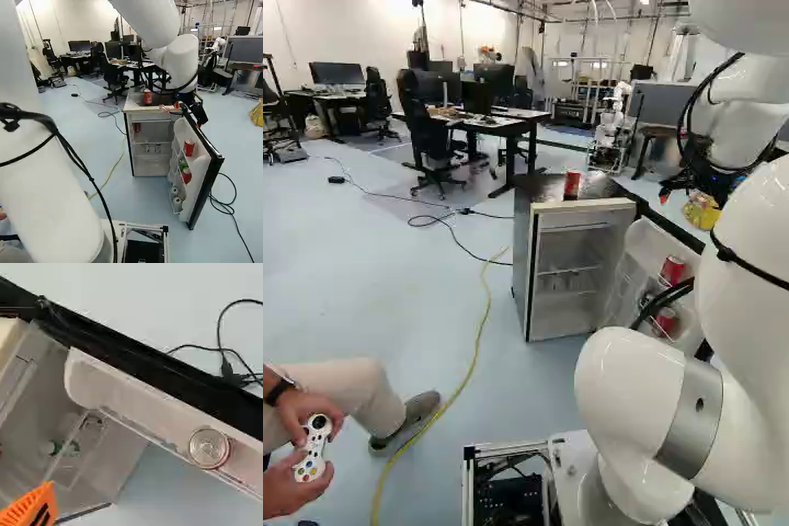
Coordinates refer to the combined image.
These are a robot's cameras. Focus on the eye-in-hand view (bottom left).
Q: how far away is the can seen at 209,446 from the camera in this shot
Answer in inches. Format: JSON
A: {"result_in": 13.2}
Q: Estimate the true distance between the can seen at 209,446 and the spot at 172,467. Answer in inches. Format: JSON
A: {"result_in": 29.4}
Q: depth from camera for the spot at 209,281
Answer in inches. Format: JSON
A: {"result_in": 46.9}
Q: Give the depth of the spot at 214,329 relative to the camera. Answer in inches. Format: JSON
A: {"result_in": 44.7}
Q: In this image, which is closer: the spot at 249,337 or the spot at 50,313? Format: JSON
A: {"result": "spot at 50,313"}
Q: Depth reading at the spot at 227,336 (inches)? Format: JSON
A: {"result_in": 43.6}
